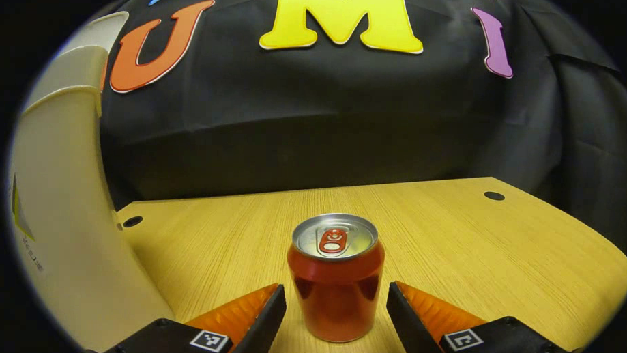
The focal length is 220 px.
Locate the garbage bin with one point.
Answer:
[66, 221]

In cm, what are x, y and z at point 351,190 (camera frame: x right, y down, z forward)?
(8.6, 3.5, 49.2)

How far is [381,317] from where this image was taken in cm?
15.8

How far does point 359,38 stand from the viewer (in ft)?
1.22

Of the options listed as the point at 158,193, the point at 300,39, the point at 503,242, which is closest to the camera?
the point at 503,242

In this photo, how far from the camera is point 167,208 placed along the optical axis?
18.12 inches

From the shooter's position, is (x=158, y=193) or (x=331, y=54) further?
(x=158, y=193)

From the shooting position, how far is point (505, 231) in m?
0.26

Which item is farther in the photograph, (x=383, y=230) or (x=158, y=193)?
(x=158, y=193)

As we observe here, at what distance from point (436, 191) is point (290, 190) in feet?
1.12

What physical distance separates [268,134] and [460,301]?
44.8 cm

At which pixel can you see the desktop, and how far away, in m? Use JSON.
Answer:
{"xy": [486, 248], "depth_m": 0.230}

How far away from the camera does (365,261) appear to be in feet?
0.38

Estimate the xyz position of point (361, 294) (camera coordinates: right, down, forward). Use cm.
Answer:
(2.9, 8.6, 11.9)

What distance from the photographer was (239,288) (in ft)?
0.70

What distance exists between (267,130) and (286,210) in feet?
0.61

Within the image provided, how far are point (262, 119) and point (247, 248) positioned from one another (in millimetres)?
282

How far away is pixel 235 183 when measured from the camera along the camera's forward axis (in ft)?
1.59

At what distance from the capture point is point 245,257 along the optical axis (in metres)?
0.27
